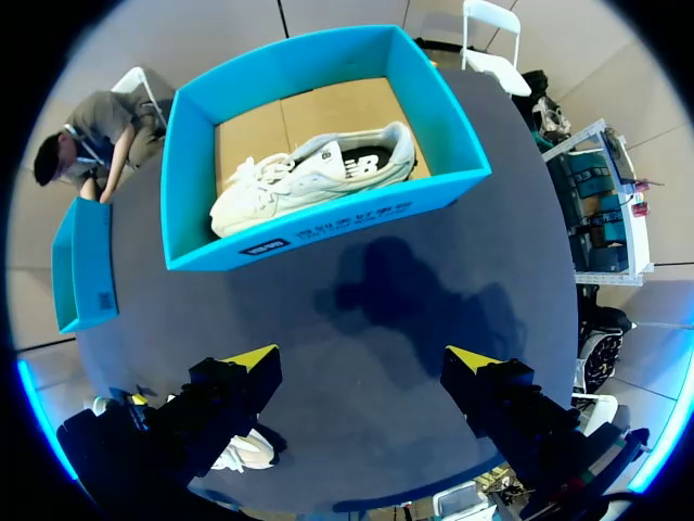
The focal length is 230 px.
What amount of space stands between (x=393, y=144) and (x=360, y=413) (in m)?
0.409

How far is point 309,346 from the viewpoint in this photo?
32.8cm

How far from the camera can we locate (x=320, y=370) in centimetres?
32.8

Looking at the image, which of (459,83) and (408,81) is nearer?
(408,81)

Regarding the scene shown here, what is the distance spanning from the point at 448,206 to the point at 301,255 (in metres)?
0.242

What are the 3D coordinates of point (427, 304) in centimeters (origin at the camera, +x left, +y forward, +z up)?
(-10.0, 33.7, -5.7)

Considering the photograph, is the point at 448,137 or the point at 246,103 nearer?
the point at 448,137

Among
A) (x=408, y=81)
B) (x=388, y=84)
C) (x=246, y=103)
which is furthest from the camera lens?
(x=388, y=84)

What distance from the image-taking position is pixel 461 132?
8.47 inches

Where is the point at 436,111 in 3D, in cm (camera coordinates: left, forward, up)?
(-10.0, 24.3, 20.9)

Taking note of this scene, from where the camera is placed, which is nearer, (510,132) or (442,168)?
(442,168)

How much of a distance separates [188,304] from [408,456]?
50.8 centimetres

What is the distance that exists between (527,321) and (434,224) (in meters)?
0.267

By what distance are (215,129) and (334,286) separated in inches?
15.28

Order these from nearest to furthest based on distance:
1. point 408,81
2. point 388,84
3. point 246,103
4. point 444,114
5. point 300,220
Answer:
1. point 300,220
2. point 444,114
3. point 408,81
4. point 246,103
5. point 388,84

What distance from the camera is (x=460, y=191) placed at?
25.3cm

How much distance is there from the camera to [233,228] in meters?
0.262

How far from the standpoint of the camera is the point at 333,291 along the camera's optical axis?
1.087 feet

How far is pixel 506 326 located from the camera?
1.124 feet

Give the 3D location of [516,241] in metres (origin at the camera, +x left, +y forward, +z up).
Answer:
(-0.282, 0.347, 0.046)

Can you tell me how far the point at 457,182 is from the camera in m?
0.211

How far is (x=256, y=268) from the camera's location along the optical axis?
0.327 m

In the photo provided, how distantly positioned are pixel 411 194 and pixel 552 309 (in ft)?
1.329
